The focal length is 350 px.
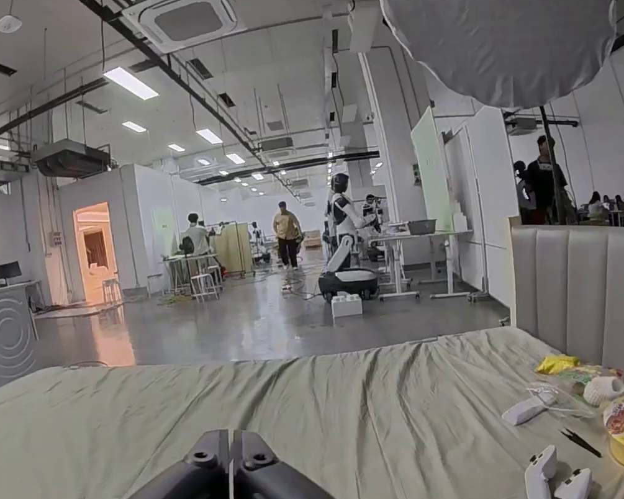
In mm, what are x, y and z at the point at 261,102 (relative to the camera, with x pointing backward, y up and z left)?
(-7974, 3529, 1069)

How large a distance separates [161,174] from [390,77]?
5.153 meters

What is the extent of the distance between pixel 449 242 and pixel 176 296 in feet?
15.144

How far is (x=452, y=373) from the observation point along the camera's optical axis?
2.876 feet

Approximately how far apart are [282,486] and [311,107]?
8.624 metres

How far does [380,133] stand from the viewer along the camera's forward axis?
592.0cm

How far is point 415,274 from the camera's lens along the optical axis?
527.9 cm

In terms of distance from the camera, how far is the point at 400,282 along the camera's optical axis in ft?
13.759

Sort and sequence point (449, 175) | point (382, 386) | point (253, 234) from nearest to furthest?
point (382, 386) < point (449, 175) < point (253, 234)

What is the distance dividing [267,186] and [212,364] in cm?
668.1

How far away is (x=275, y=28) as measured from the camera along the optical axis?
19.969 feet

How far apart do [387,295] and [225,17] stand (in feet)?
11.601

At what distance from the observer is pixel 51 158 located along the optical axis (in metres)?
5.506

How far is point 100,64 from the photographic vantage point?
5.187m

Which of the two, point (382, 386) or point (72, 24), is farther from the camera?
point (72, 24)

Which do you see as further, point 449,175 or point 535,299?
point 449,175

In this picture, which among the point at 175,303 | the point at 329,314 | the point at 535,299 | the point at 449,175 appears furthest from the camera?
the point at 175,303

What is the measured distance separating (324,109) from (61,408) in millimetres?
8149

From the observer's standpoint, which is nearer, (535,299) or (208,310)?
(535,299)

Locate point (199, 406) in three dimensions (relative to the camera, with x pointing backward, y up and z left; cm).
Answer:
(-81.7, -40.8, 28.0)

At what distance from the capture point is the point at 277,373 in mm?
1014

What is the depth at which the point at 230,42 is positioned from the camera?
20.491 ft

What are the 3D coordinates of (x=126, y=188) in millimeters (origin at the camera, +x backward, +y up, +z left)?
(-6702, 1388, 3869)
